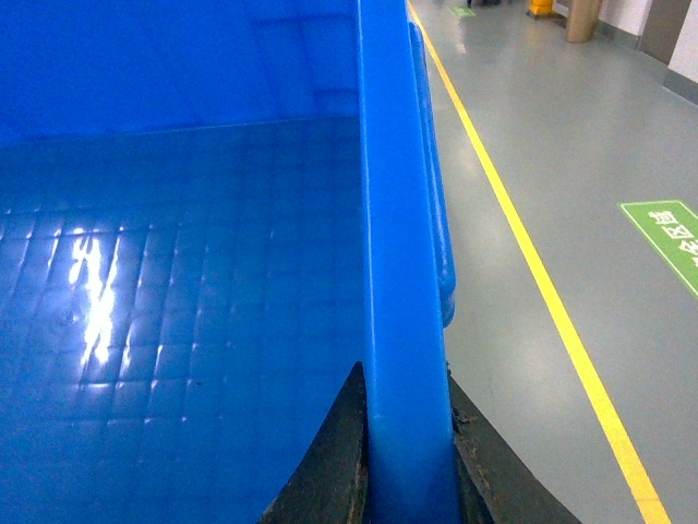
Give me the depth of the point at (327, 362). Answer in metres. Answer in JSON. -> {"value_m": 0.247}
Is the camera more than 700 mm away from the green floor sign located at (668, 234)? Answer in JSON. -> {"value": true}
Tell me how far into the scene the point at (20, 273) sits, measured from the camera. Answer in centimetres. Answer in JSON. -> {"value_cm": 28.8}
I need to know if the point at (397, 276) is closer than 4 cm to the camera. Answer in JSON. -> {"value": false}
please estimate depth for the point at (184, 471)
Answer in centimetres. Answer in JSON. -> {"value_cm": 22.6}
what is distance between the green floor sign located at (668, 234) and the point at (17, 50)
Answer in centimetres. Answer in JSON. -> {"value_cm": 202.5}
